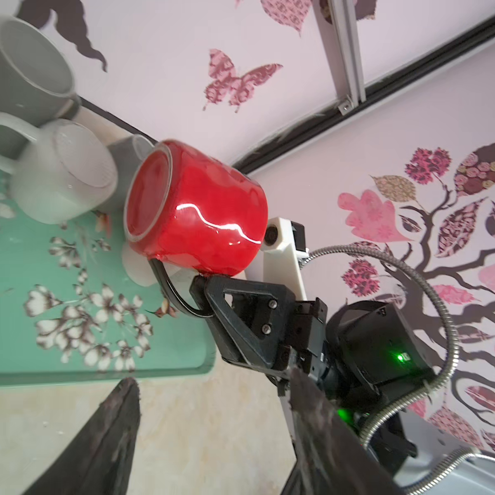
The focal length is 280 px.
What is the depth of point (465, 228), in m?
0.60
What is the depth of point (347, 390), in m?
0.29
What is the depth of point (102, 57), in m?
0.46
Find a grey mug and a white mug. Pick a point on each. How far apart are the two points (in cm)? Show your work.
Grey mug: pixel (13, 72), depth ≈ 24.1 cm
White mug: pixel (60, 180), depth ≈ 27.9 cm
Difference in the image plane ≈ 8.3 cm
Depth difference = 27.9 − 24.1 = 3.8 cm
Total distance = √(difference in the image plane² + depth difference²) = √(8.3² + 3.8²) = 9.1 cm
